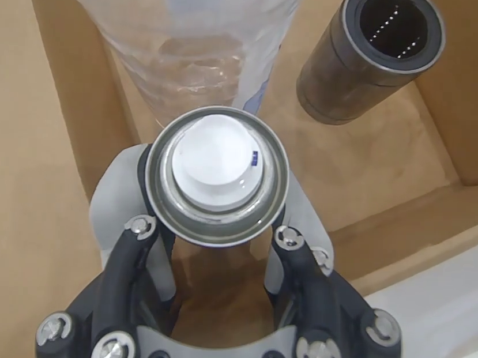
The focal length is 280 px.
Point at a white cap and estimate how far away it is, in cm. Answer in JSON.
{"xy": [217, 157], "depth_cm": 8.5}
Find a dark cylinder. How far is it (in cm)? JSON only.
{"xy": [386, 33], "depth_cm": 13.4}
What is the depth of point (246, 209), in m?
0.092
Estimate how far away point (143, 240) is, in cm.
8.9
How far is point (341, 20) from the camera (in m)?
0.124
